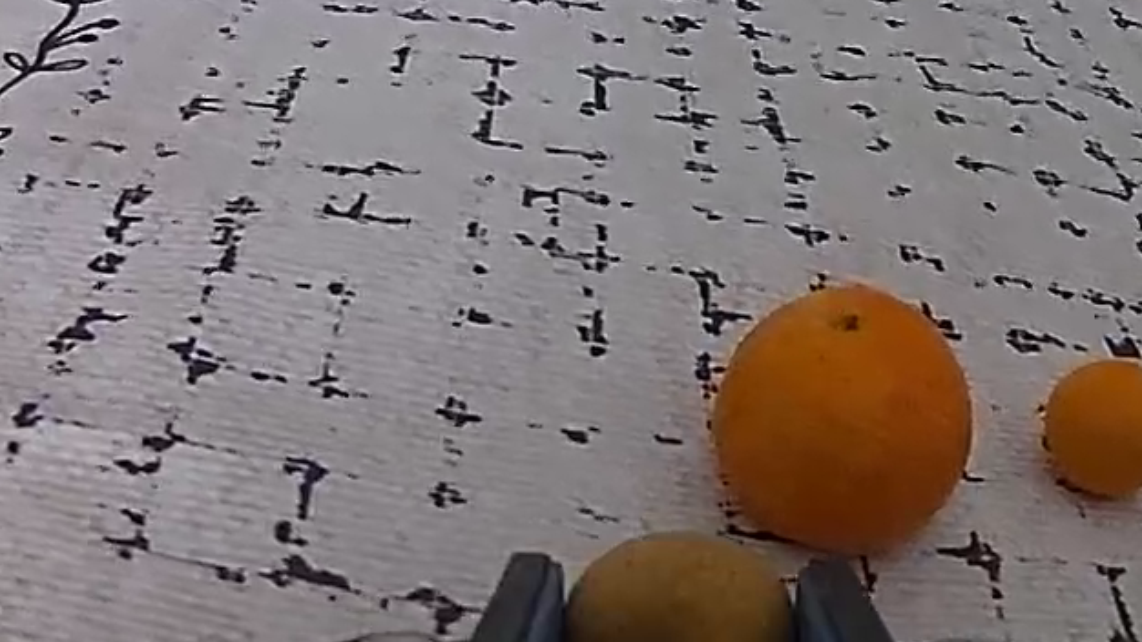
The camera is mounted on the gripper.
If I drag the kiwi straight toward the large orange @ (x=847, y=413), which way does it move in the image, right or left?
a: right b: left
a: right
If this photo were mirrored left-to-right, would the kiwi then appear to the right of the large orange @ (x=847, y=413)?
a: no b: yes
b: yes
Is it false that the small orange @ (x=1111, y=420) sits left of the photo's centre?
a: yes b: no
a: yes
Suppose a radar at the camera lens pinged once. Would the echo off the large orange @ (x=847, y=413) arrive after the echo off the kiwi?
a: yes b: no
a: yes
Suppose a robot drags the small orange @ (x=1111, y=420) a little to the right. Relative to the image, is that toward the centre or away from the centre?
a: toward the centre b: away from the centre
b: away from the centre
